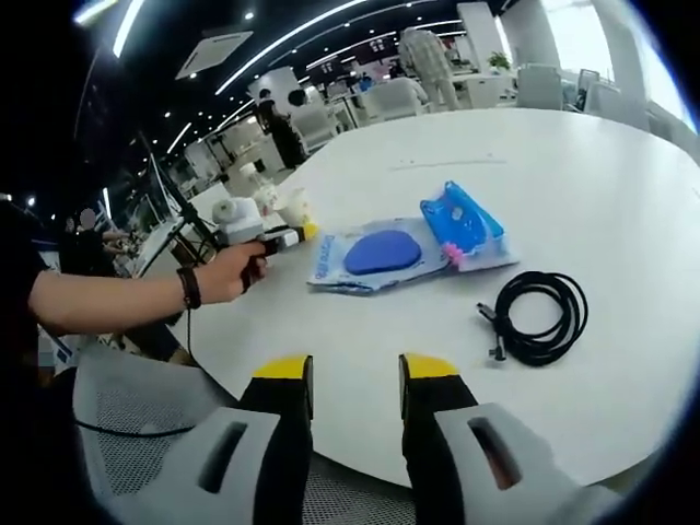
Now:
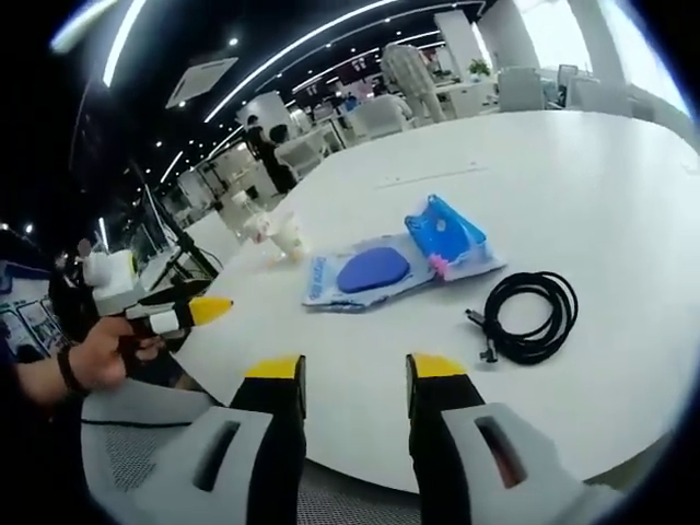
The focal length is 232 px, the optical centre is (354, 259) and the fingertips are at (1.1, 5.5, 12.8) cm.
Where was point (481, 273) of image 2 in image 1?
[494, 267]
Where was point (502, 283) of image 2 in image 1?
[515, 280]
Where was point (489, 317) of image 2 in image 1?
[500, 313]
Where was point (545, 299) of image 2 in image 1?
[555, 301]
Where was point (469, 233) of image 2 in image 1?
[487, 225]
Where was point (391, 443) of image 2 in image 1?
[390, 436]
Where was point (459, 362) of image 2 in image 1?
[454, 363]
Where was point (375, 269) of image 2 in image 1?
[386, 252]
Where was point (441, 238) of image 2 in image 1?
[456, 227]
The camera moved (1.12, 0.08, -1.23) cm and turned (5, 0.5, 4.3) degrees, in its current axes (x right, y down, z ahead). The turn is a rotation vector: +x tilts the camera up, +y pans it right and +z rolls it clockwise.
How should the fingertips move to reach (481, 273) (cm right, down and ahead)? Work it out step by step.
Match in image 1: (494, 267)
Lens distortion: too large to triangulate
Depth ≈ 25.7 cm
Right of the camera ≈ 15.8 cm
Down from the camera ≈ 1.8 cm
From the fingertips = (right, down, depth) - fingertips = (15.8, 1.8, 25.7) - (1.1, 5.5, 12.8) = (14.7, -3.7, 12.9) cm
Between the fingers? no
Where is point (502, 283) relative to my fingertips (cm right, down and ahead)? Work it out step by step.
Match in image 1: (515, 280)
Lens distortion: too large to triangulate
Depth ≈ 22.4 cm
Right of the camera ≈ 16.9 cm
Down from the camera ≈ 2.8 cm
From the fingertips = (right, down, depth) - fingertips = (16.9, 2.8, 22.4) - (1.1, 5.5, 12.8) = (15.8, -2.7, 9.6) cm
Between the fingers? no
